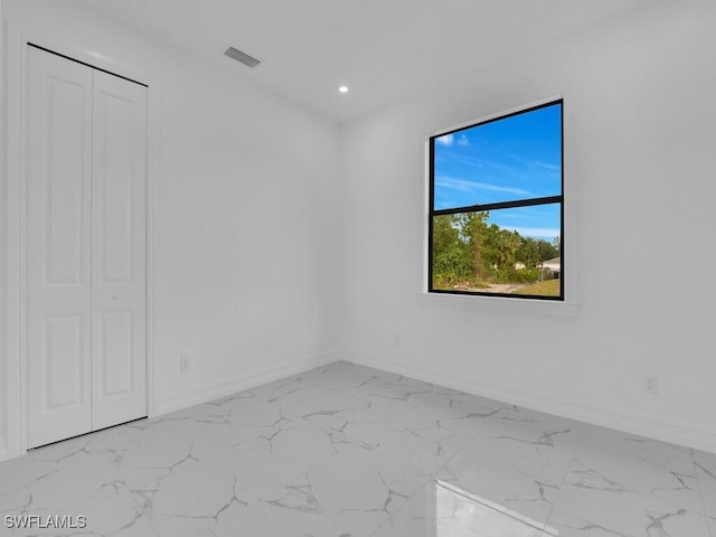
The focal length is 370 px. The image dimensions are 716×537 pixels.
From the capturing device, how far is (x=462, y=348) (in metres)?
3.30

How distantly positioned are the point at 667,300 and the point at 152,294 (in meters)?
3.45

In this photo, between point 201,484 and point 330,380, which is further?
point 330,380

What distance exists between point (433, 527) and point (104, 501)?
1509 millimetres

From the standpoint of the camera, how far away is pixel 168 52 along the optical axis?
111 inches

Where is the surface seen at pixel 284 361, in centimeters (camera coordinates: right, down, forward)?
(-72, 92, 368)

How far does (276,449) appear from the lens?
2.25 m

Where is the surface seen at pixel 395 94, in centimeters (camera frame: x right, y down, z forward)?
(36, -168, 360)

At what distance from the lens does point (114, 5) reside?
7.86ft

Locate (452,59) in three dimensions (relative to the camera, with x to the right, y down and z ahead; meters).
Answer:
(0.76, -1.68, 3.02)

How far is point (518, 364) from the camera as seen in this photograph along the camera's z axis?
117 inches

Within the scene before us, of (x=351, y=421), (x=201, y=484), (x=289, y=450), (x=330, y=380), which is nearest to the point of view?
(x=201, y=484)

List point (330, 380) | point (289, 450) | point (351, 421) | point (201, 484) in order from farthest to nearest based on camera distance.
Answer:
point (330, 380) → point (351, 421) → point (289, 450) → point (201, 484)

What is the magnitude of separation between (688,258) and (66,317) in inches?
152

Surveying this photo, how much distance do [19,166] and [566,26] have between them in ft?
11.8

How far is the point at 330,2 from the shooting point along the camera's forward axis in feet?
7.80

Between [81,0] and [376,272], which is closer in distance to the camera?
[81,0]

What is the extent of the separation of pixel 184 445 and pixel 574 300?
2.78 metres

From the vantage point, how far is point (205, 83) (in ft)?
9.93

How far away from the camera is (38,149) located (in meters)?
2.21

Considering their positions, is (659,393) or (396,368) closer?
(659,393)

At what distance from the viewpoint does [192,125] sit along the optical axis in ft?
9.71

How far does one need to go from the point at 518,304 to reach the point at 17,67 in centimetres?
361
